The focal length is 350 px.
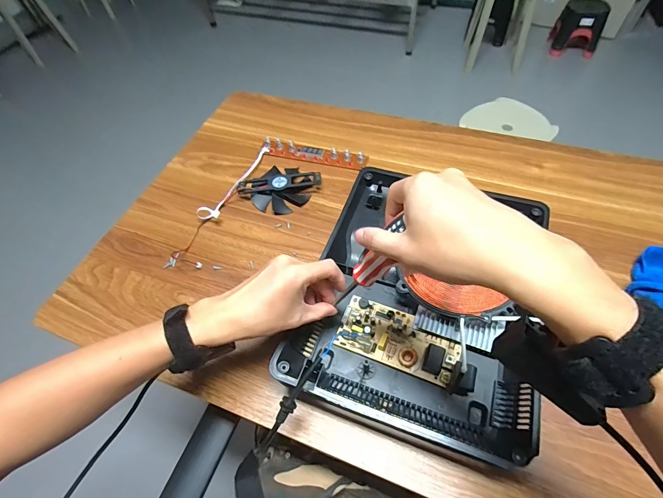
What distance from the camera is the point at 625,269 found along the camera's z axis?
0.488 m

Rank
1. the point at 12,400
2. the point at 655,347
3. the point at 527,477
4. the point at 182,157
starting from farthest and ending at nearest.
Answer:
the point at 182,157
the point at 527,477
the point at 12,400
the point at 655,347

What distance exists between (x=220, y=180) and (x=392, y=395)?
47.8cm

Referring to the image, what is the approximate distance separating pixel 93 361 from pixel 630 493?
1.727 ft

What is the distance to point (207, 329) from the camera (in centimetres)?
33.6

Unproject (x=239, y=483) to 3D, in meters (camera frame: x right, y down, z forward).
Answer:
(-0.123, 0.314, 0.468)

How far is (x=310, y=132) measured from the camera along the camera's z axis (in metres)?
0.704

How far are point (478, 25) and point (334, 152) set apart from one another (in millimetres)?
1988

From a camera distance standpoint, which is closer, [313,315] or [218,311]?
[218,311]

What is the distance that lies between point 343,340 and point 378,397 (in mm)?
76

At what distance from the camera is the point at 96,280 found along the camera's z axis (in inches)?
21.07

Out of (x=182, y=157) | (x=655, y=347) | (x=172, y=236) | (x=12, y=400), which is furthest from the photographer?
(x=182, y=157)

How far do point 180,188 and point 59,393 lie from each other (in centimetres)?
42.2

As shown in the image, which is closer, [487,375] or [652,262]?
[487,375]

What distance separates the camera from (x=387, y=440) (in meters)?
0.387

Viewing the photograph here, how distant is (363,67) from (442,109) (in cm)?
64.7

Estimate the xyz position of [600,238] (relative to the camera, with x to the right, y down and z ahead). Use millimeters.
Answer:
(405, -15, 525)

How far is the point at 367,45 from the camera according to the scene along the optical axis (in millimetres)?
2435

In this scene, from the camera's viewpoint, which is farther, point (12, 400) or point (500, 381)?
point (500, 381)

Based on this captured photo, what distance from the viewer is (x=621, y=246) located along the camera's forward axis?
51.3 cm

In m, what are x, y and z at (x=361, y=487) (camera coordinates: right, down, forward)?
(0.040, 0.313, 0.459)

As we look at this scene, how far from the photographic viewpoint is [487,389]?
39.1cm

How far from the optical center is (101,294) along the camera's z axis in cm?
52.1
